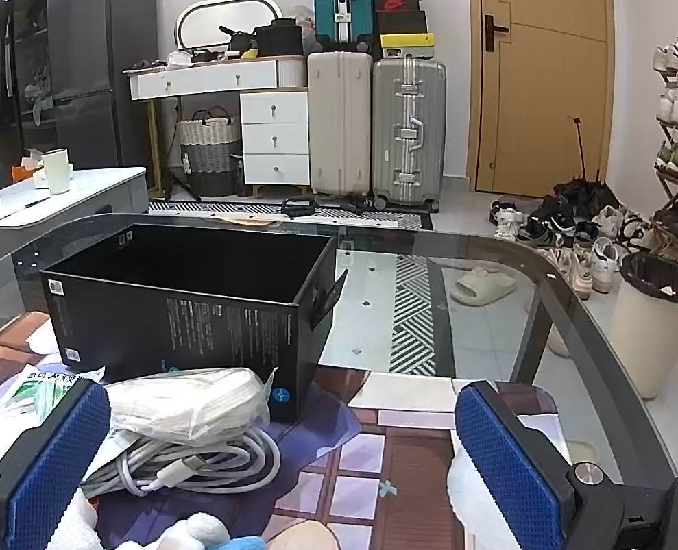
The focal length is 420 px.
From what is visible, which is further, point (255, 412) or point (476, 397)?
point (255, 412)

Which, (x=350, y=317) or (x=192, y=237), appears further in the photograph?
(x=350, y=317)

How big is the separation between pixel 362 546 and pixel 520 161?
2432mm

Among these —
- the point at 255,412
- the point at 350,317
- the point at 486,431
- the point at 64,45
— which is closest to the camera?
the point at 486,431

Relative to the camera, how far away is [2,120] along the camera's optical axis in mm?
2078

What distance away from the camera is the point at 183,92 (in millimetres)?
1875

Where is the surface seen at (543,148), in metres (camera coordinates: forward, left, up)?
(2.150, -1.199, 0.711)

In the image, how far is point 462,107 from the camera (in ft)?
7.061

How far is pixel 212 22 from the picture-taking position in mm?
2015

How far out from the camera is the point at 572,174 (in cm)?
217.0

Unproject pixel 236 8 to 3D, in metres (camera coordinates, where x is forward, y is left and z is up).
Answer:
(1.970, 0.527, 1.498)

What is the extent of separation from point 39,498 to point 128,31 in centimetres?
254.6

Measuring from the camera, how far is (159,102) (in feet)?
7.033

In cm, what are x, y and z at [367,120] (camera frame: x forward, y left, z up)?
(183.7, -14.1, 70.0)

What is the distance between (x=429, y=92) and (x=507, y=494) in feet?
6.160

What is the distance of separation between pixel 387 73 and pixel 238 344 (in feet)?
5.869

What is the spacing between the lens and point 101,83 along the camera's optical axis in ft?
6.078

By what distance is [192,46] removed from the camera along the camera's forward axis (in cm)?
208.3

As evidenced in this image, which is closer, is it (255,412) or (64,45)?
(255,412)

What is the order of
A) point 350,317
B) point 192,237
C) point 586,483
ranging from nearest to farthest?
1. point 586,483
2. point 192,237
3. point 350,317

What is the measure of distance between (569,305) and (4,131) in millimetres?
3236

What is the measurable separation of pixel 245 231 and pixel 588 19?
2541 mm

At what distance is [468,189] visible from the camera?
2345 mm
